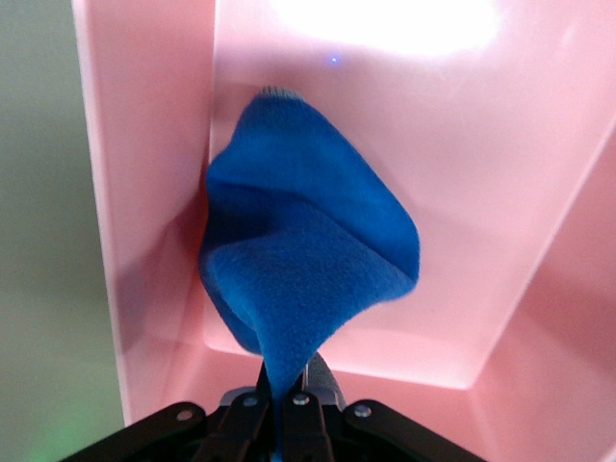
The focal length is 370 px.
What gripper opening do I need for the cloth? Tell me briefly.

109 mm wide.

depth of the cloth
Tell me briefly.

Maybe 157 mm.

